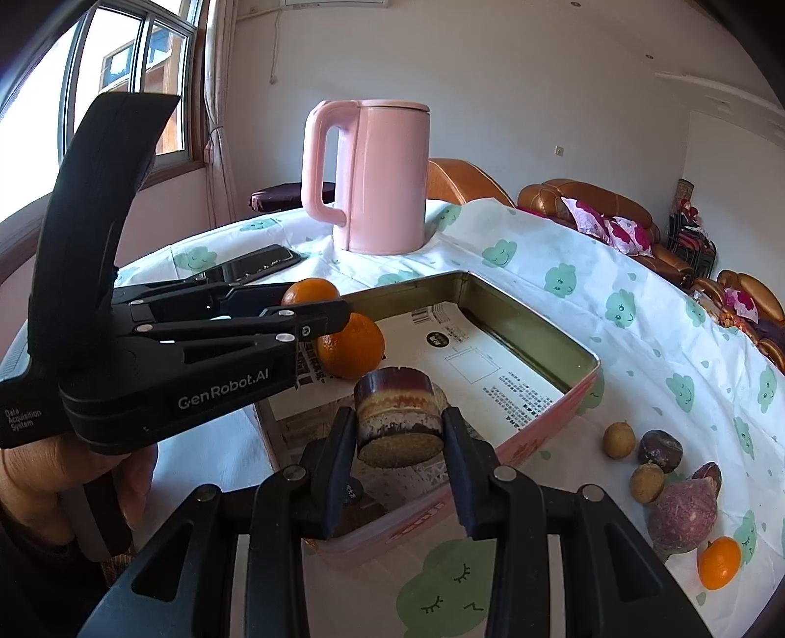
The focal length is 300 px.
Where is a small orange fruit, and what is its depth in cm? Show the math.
Pixel: (350, 353)
Edges: (325, 369), (379, 328)
Size in the image = √((379 − 325)² + (369 − 328)²) = 68 px
Actual size ≈ 4.5 cm
Depth = focal length × actual size / size in the image = 300 × 4.5 / 68 = 19.9 cm
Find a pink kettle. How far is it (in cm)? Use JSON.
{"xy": [377, 216], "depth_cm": 37.5}
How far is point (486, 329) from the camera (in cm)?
26.3
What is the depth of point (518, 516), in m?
0.058
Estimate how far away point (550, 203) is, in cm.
208.2
